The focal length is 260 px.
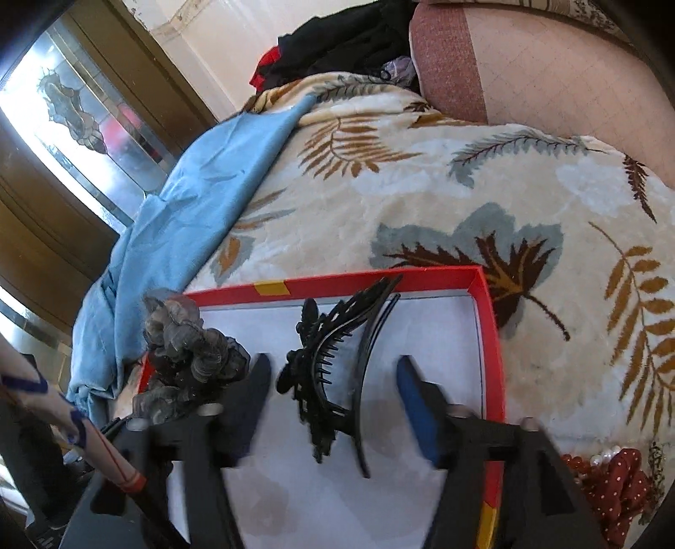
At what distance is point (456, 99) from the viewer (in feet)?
0.860

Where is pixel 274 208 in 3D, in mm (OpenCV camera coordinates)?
(-65, -91, 271)

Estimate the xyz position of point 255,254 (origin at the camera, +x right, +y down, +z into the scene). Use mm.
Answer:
(-75, -36, 241)

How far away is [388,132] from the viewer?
0.275m

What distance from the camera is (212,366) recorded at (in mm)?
142

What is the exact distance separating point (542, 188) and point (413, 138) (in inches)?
6.27

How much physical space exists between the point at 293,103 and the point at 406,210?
1.125 ft

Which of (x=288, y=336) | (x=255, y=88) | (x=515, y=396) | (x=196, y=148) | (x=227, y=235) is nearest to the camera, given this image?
(x=515, y=396)

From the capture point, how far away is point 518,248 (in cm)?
14.7

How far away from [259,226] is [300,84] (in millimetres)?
318

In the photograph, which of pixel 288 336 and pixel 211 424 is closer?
pixel 211 424

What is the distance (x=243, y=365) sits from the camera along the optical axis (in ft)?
0.543

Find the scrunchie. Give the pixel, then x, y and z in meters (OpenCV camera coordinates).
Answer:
[190, 359], at (-0.087, 0.042, 0.137)

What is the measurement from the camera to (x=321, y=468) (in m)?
0.123

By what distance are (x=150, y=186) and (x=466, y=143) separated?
3.235 feet

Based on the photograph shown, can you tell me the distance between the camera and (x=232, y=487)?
130 millimetres

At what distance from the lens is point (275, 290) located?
0.176m

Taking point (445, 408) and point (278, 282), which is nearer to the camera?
point (445, 408)
